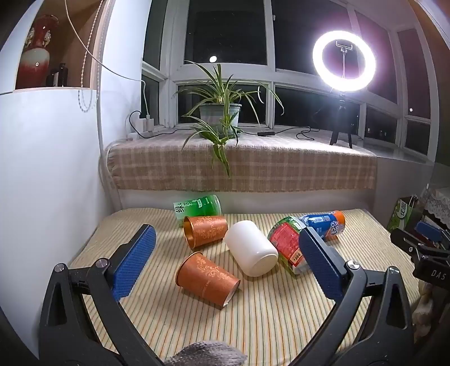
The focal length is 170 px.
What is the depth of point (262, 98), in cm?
111.5
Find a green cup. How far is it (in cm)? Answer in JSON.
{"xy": [198, 207], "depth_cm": 42.2}
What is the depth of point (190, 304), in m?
0.22
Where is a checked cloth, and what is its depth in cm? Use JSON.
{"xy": [242, 166], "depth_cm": 46.5}
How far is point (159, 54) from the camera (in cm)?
88.6
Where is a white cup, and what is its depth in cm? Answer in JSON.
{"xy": [252, 248], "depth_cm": 27.2}
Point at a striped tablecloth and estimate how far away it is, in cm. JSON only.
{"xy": [267, 318], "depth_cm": 19.6}
